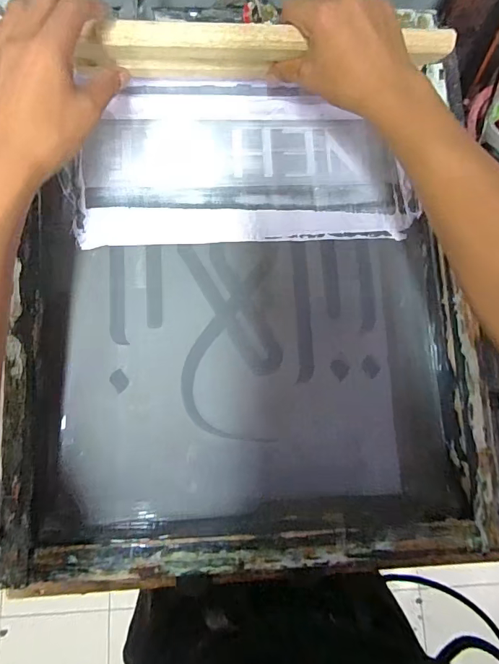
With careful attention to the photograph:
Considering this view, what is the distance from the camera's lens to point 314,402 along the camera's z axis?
1.489 feet

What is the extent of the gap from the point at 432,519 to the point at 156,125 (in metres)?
0.482

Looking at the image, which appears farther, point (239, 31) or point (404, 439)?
point (404, 439)

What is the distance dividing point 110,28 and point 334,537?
1.588ft

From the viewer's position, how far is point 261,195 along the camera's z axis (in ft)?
1.489

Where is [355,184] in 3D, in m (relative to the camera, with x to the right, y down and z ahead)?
(0.118, -0.169, 0.466)

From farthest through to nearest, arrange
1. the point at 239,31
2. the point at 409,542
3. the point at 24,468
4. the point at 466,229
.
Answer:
the point at 409,542
the point at 24,468
the point at 239,31
the point at 466,229

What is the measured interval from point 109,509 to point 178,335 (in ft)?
0.569

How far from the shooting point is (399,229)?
0.470 metres

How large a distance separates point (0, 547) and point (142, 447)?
13.9cm

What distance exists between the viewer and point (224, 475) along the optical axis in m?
0.438

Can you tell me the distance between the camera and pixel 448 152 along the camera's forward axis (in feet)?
0.979

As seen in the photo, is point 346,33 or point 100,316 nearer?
point 346,33

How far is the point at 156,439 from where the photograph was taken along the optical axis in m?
0.435

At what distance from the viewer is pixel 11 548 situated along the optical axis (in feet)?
1.245

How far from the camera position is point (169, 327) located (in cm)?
44.0

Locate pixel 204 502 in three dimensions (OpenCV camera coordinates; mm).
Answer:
(-45, 157, 433)

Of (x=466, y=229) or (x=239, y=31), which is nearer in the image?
(x=466, y=229)

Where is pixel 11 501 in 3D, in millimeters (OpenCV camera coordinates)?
(-208, 143, 383)

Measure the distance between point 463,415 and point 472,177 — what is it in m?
0.239

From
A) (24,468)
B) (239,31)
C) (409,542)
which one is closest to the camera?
(239,31)

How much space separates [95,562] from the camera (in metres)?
0.393

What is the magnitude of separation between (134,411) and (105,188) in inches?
9.27
